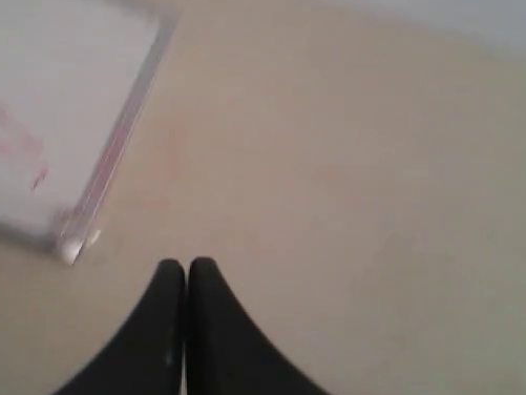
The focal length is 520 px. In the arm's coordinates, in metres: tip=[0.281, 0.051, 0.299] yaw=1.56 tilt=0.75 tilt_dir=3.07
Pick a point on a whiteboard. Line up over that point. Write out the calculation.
Whiteboard: at (5, 75)
Where the gripper would land: (159, 349)
Gap right in the picture ≈ -0.155 m
Gap up in the picture ≈ 0.243 m
Picture right, in the arm's axes = (cos(yaw), sin(yaw)) = (cos(1.56), sin(1.56)) = (0.011, 1.000)
Picture up, in the arm's axes = (-sin(yaw), cos(yaw)) = (-1.000, 0.011)
Move = gap right × picture right + gap up × picture up = -0.155 × (0.011, 1.000) + 0.243 × (-1.000, 0.011) = (-0.245, -0.152) m
Target = tip + move = (0.281, 0.051) + (-0.245, -0.152) = (0.036, -0.101) m
Length of the move = √((-0.245)² + (-0.152)²) = 0.288 m
Lined up already (within 0.02 m)? 0.288 ≥ 0.02, so no
